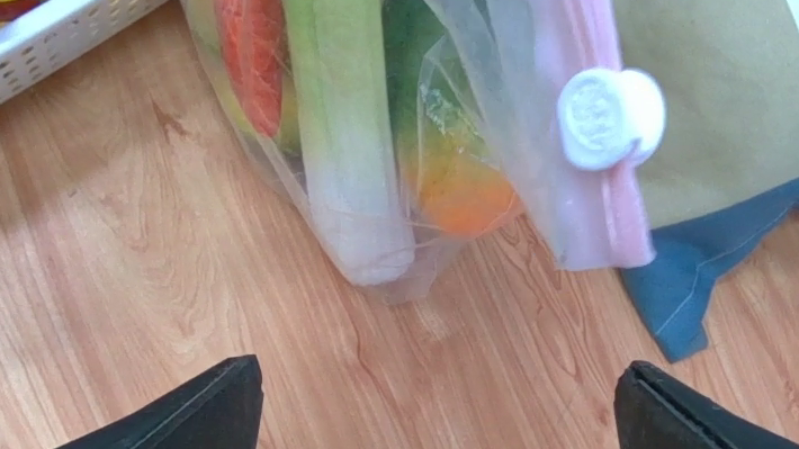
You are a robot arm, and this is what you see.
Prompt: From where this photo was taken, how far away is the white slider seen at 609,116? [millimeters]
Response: Estimated at 117 mm.

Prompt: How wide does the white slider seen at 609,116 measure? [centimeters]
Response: Best guess: 1.8 cm.

